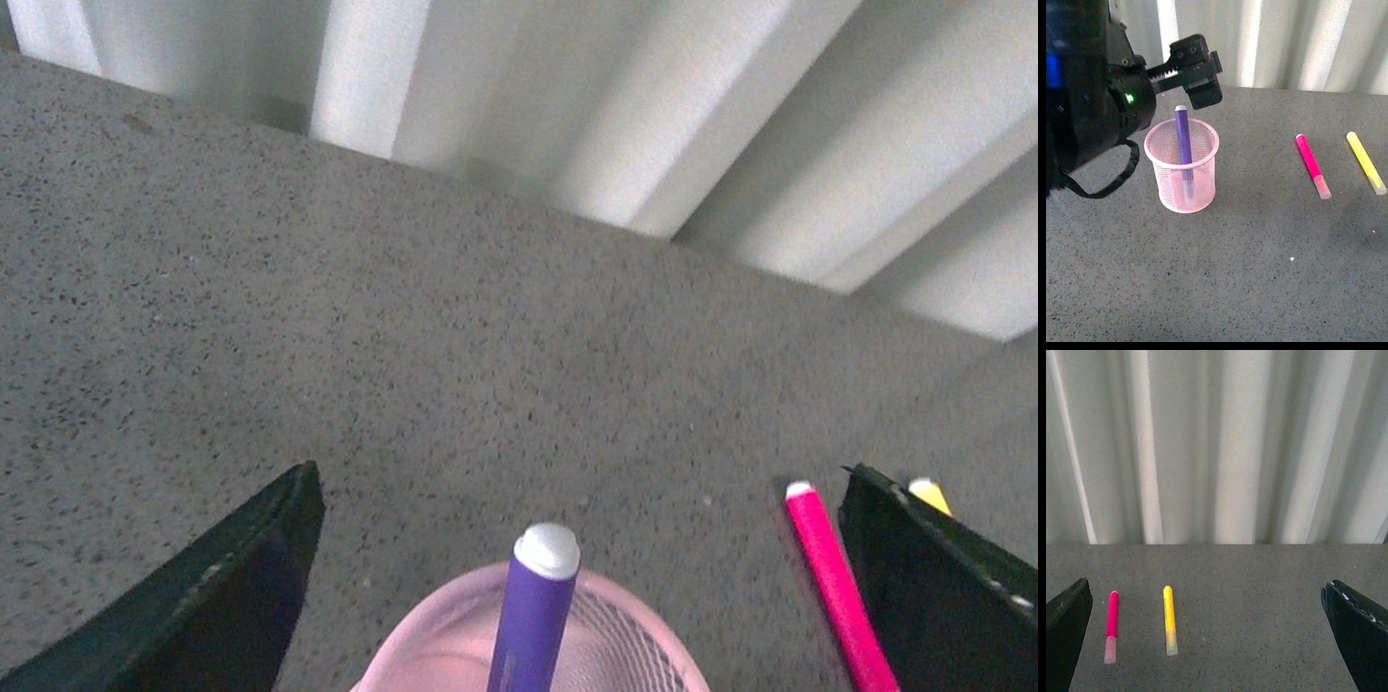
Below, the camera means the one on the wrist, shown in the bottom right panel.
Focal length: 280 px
how far should the hand go to the side and up or down to be in front of the yellow marker at <1170, 620>
Measure in cm. 2.4 centimetres left, then 28.2 centimetres down
Is the pink pen at <1112, 624> left or right of the gripper, and by how much (cm)? 11.2 centimetres left
how far ahead along the gripper direction is the pink pen at <1112, 624>
Measure in cm. 22.2 centimetres
How far forward, along the gripper's axis, is the yellow marker at <1170, 620> from the tips of the jaws (cm)? 23.1 centimetres
how much up/down does the arm need to go, in the gripper frame, to face the pink pen at <1112, 624> straight on
Measure in cm. 28.0 centimetres down
